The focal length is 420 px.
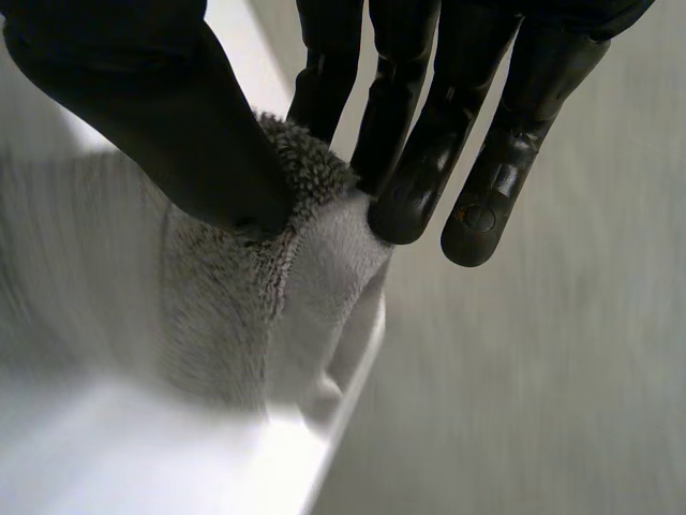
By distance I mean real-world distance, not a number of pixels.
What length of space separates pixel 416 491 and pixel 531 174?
0.586 metres

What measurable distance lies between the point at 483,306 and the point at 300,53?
17.63 inches

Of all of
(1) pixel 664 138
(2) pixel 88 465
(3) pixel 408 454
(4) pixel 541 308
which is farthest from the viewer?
(3) pixel 408 454

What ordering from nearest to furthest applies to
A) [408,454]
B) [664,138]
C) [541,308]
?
1. [664,138]
2. [541,308]
3. [408,454]

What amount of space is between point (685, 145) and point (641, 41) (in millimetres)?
132

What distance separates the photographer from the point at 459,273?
2.026ft

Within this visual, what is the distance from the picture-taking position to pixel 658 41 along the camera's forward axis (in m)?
0.471

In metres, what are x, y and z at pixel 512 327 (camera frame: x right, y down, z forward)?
(0.255, 0.108, 0.618)

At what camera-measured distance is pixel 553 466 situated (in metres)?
0.666

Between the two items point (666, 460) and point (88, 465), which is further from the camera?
point (666, 460)

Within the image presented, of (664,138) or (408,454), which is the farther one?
(408,454)

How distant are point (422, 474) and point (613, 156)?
59.2 cm

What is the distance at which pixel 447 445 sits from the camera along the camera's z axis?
2.339 feet

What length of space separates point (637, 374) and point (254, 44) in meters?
0.693

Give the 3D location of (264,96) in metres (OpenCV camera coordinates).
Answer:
(-0.093, -0.196, 0.524)

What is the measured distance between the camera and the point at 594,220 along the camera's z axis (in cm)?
54.4

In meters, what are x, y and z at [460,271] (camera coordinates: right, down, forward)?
(0.176, 0.026, 0.616)

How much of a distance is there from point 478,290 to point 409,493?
41.9cm

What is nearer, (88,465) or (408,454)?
(88,465)

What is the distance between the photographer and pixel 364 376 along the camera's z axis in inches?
27.63

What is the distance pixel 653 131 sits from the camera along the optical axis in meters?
0.497

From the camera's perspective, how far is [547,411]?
64.2 cm

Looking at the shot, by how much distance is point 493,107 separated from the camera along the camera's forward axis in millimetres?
538
